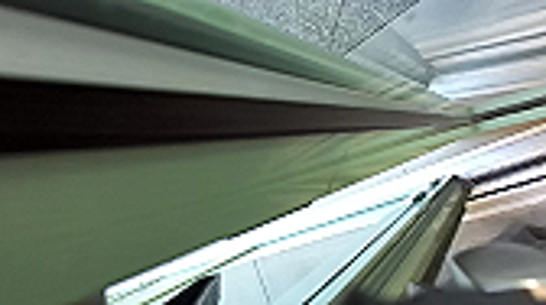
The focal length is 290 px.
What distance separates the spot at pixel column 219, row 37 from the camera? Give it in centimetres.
18.0 centimetres

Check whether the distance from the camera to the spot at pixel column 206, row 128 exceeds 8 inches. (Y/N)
N

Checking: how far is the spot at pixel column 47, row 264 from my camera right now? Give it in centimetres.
10.2 centimetres

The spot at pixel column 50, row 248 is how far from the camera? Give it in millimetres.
103 millimetres

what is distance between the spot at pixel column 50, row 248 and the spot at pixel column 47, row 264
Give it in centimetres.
0.5 centimetres

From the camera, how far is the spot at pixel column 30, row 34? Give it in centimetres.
10.0 centimetres

